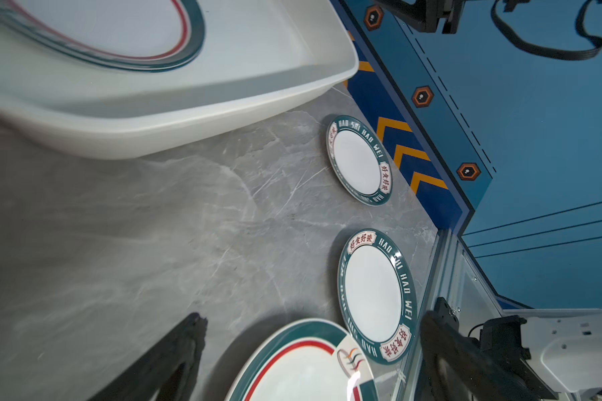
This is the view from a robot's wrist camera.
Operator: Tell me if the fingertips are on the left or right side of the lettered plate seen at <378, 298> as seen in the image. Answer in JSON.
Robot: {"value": "left"}
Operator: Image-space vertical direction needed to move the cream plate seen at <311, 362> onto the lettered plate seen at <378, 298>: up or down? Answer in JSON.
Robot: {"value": "up"}
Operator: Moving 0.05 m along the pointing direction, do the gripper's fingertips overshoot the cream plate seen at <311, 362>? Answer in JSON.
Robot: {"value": false}
